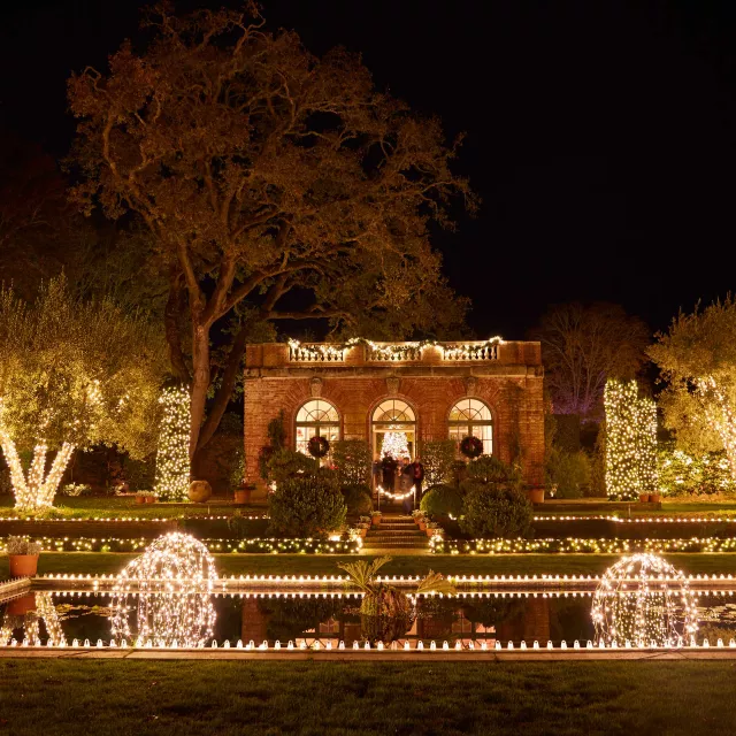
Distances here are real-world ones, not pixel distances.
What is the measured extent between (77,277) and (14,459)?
13199 mm

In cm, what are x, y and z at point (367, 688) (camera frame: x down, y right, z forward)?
(249, 0, 712)

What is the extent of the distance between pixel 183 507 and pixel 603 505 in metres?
11.0

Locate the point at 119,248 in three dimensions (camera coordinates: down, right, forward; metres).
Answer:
(-4.54, -9.50, 34.94)

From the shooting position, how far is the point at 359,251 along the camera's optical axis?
2830 cm

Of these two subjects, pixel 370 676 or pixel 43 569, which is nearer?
pixel 370 676

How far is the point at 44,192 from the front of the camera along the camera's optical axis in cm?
2878

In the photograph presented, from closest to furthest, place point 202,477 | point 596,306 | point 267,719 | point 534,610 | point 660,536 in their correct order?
point 267,719, point 534,610, point 660,536, point 202,477, point 596,306

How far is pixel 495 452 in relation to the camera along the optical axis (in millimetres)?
26750

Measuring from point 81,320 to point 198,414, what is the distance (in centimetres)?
654

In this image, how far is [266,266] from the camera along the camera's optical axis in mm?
28484

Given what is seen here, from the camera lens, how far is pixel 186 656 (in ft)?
26.7

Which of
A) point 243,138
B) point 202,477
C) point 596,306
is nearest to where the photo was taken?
point 243,138

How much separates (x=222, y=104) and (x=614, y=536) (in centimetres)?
1624

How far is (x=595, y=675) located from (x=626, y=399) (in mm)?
20174

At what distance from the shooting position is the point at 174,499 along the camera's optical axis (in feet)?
86.5

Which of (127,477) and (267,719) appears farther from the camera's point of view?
(127,477)

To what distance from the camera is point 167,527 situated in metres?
19.9

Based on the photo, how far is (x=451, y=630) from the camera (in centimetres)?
999

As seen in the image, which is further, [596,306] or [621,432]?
[596,306]

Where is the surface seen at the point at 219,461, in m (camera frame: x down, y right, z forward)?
(3.28, -5.22, 32.06)

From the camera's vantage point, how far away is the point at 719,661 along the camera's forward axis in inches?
309

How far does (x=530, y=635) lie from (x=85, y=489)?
2171cm
